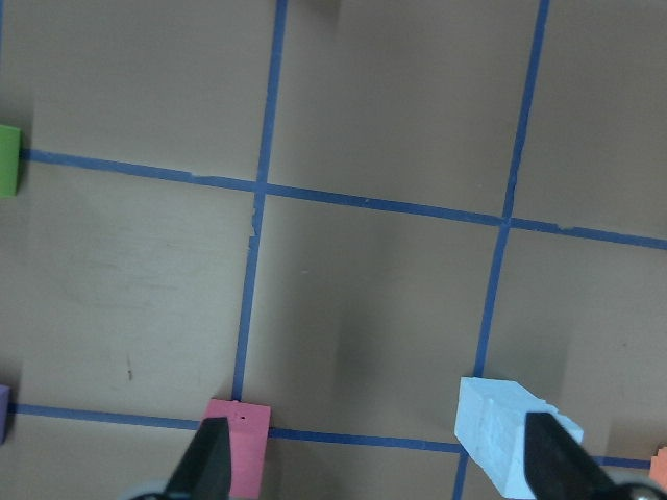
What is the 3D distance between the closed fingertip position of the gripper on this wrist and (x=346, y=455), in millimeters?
367

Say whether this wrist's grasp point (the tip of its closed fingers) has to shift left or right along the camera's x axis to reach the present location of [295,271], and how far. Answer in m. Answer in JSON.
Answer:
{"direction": "left", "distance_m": 0.052}

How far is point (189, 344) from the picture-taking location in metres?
0.466

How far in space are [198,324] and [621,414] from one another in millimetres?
453

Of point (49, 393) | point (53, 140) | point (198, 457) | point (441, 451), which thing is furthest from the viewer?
point (441, 451)

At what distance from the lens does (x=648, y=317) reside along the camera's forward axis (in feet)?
1.655

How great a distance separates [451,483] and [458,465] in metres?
0.022

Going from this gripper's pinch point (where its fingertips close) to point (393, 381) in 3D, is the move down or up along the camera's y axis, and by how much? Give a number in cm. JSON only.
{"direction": "down", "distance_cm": 7.4}

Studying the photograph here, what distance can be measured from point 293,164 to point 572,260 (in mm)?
296

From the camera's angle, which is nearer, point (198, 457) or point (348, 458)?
point (198, 457)

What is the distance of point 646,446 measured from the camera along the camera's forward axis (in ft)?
1.717

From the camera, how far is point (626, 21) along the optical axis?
46.3 centimetres

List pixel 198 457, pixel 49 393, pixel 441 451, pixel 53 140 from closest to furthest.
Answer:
pixel 198 457
pixel 53 140
pixel 49 393
pixel 441 451

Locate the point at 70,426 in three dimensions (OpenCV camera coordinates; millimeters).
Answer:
(-257, 169, 466)

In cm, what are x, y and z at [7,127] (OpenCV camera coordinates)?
(-28.1, -10.6, 41.1)

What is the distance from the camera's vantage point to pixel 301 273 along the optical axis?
0.467 metres

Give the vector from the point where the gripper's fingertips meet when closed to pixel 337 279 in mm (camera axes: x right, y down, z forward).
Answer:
(-12, -30, 310)

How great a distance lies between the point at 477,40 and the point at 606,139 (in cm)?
16.1

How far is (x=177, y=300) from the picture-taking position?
0.460m

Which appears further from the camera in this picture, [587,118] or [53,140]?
[587,118]

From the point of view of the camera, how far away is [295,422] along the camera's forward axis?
486 millimetres

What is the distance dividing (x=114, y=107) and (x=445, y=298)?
14.10 inches

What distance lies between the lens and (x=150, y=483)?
0.480 m

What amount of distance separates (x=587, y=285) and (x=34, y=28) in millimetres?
573

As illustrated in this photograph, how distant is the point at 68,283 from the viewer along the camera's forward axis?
0.449 metres

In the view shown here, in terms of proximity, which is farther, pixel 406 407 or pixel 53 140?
pixel 406 407

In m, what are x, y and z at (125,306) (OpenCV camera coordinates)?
(-0.199, 0.052, 0.456)
